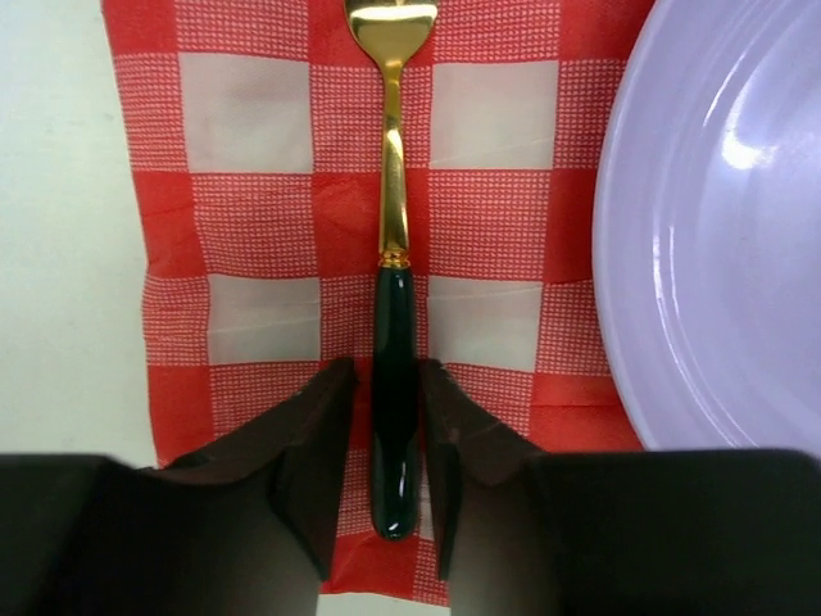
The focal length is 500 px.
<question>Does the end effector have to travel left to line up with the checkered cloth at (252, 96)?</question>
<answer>Yes</answer>
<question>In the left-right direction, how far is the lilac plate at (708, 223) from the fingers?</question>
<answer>Just about 0.080 meters to the right.</answer>
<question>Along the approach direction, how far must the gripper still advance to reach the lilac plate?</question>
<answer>0.014 meters forward.</answer>
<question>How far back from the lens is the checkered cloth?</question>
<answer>It's 0.121 meters away.</answer>
